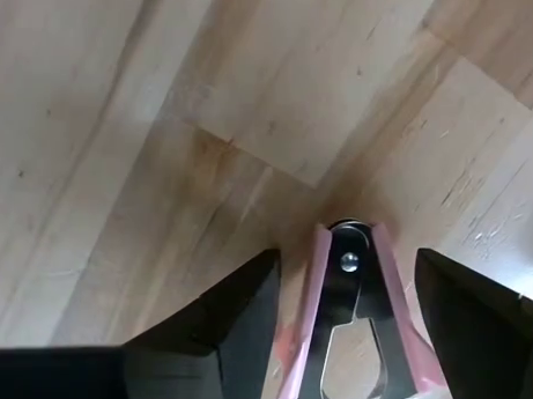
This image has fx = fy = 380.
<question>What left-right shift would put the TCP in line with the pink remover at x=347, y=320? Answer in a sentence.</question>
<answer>The horizontal offset in the image from the tool tip to the pink remover at x=347, y=320 is 0.2 centimetres to the left.</answer>
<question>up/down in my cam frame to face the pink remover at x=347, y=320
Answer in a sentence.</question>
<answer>Per the wrist feed, pointing the jaws at the pink remover at x=347, y=320 needs a move down.</answer>
